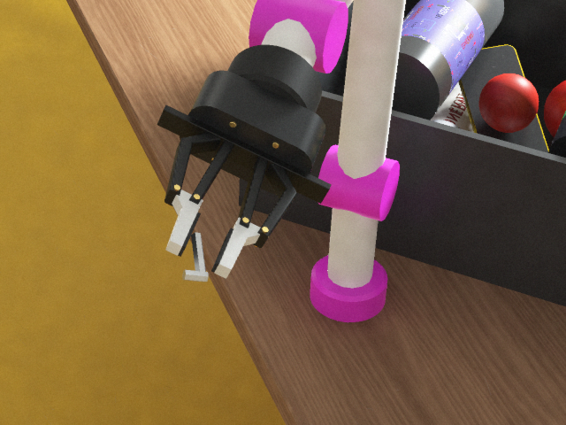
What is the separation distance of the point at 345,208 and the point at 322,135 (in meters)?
0.291

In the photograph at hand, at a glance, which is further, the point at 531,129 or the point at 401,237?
the point at 531,129

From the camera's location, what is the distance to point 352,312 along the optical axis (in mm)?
1362

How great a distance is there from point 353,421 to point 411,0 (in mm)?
666

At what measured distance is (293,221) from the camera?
4.916 feet

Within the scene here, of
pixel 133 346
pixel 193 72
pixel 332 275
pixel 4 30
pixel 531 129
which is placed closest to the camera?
pixel 332 275

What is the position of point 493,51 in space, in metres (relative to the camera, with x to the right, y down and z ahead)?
(0.241, -0.184, 1.585)

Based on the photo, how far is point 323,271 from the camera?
138.2 cm

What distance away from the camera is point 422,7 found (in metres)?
1.488

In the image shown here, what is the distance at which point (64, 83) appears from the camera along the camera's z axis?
294.6 cm

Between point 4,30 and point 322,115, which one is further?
point 4,30

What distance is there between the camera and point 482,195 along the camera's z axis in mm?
1373

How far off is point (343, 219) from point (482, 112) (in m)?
0.278

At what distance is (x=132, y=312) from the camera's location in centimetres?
238.5

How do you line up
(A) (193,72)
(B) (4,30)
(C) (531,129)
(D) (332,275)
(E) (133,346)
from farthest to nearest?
(B) (4,30) → (E) (133,346) → (A) (193,72) → (C) (531,129) → (D) (332,275)

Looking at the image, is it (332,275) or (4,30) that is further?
(4,30)

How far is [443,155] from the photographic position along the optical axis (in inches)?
53.78

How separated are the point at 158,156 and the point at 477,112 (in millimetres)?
366

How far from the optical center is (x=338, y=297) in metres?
1.355

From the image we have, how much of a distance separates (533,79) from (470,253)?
393 millimetres

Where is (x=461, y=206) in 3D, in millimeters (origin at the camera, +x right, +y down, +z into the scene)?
(180, -6, 1392)

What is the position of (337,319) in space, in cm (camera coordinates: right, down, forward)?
(5.4, 10.6, 137.0)

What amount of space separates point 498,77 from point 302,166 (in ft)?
1.846
